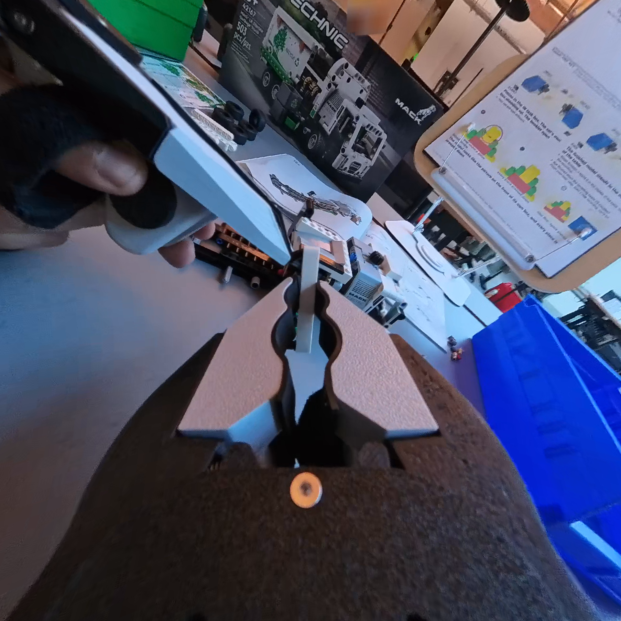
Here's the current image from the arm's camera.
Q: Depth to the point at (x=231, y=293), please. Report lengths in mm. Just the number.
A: 212
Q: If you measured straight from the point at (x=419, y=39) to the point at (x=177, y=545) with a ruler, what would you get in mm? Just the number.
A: 7174
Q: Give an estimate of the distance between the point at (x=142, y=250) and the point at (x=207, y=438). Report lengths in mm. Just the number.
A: 92
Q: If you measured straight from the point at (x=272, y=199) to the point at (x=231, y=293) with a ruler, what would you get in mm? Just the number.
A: 172
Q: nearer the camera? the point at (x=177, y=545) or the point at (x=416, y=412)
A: point at (x=177, y=545)
